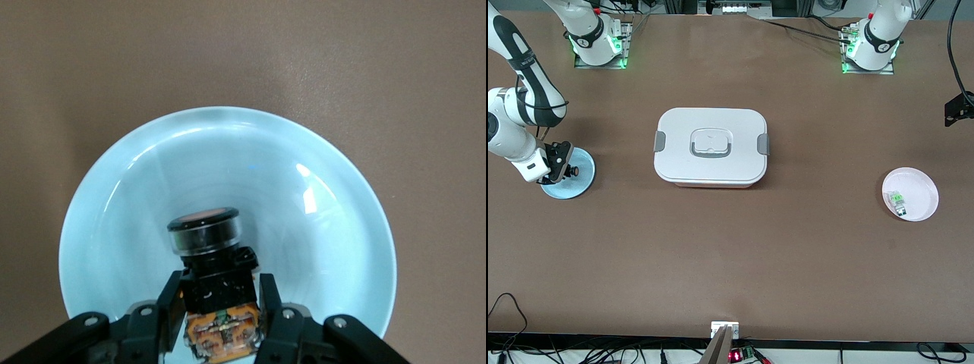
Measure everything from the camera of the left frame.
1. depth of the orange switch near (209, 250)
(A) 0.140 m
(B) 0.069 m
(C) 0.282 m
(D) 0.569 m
A
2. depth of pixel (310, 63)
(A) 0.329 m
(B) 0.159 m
B
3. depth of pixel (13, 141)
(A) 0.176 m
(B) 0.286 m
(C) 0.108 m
A
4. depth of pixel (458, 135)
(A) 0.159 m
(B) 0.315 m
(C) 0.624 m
A
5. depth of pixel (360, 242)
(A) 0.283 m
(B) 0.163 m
B
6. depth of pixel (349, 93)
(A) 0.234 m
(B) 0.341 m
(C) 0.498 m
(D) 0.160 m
D
